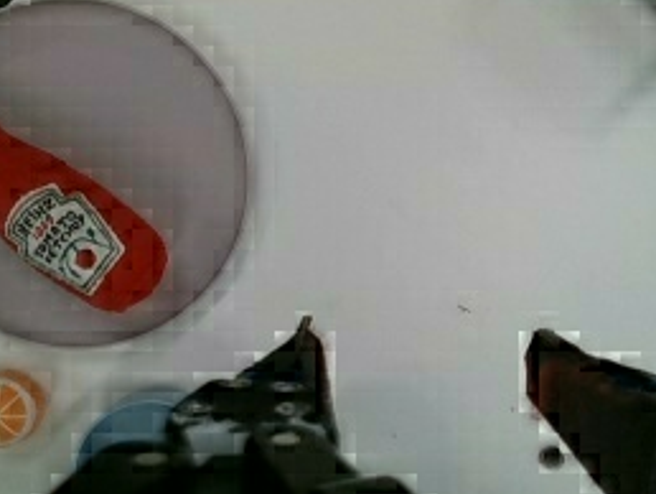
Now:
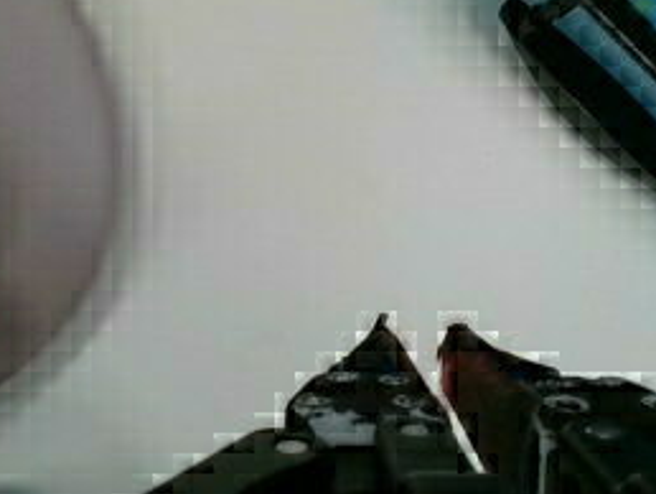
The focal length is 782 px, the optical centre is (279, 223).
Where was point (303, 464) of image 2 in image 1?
on the gripper
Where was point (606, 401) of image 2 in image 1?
on the gripper
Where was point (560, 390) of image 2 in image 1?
on the gripper
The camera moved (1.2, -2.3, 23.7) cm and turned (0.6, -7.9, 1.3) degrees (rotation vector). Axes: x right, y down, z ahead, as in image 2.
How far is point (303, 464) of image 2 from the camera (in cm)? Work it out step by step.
Same point in image 1: it moves with the camera, so can't triangulate
Estimated depth: about 10.5 cm
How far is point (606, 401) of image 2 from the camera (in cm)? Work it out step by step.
Same point in image 1: it moves with the camera, so can't triangulate
Estimated depth: about 13.0 cm
